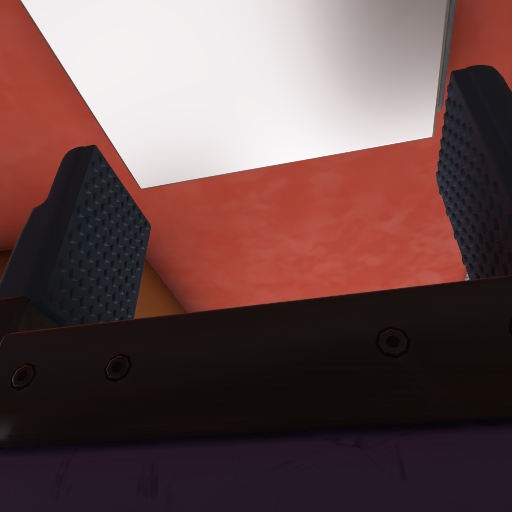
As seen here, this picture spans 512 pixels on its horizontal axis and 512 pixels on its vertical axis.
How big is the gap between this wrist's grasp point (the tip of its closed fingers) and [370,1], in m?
0.152

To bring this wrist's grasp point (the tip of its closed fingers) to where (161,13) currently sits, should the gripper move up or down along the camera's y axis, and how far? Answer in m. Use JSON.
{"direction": "up", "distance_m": 0.101}

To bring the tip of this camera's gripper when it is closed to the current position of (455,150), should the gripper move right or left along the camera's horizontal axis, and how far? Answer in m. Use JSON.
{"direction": "right", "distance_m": 0.045}

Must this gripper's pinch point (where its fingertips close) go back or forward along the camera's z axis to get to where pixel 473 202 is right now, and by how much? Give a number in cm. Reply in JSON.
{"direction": "back", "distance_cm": 2.9}

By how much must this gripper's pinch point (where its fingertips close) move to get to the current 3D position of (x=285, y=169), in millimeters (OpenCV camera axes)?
(22, -51, 266)

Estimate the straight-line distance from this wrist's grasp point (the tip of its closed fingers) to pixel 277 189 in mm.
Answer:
290

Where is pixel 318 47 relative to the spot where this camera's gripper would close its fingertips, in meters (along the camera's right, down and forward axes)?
(0.030, -0.090, 0.116)

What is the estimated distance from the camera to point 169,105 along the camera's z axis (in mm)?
275

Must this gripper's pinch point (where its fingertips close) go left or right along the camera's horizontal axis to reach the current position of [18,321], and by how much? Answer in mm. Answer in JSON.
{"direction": "left", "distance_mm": 54}

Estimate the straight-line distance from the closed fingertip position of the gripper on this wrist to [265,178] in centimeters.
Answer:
27.9

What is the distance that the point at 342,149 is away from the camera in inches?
11.94

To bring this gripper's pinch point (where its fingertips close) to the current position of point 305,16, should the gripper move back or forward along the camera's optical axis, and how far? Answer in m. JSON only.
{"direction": "forward", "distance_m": 0.102}

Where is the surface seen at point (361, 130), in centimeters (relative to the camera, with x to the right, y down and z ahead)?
(7.1, -8.4, 29.0)

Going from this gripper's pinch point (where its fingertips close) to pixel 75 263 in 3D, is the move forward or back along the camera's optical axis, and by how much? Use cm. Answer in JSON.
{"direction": "back", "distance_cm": 2.2}

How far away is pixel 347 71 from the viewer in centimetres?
25.6

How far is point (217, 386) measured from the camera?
0.211 ft

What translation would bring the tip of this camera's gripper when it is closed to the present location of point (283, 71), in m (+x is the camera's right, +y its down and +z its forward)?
(0.011, -0.082, 0.128)

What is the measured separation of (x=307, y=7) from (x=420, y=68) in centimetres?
7.8

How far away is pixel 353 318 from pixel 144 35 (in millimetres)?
231

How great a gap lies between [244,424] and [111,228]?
0.082 meters
